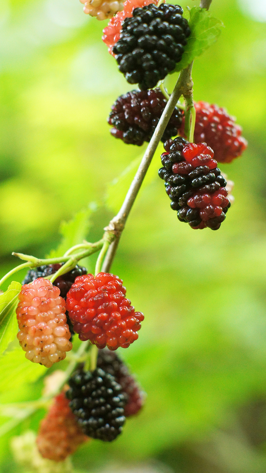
Determine whether the unripe mulberry at x=194, y=184 is narrower than 1 in.
Options: No | Yes
Yes
I need the length of the unripe mulberry at x=194, y=184.
Options: 0.4 in | 0.9 in | 0.2 in
0.9 in
From the camera, how far is the unripe mulberry at x=194, y=184?
Options: 4.4 in | 9.3 in | 2.1 in | 19.6 in
4.4 in
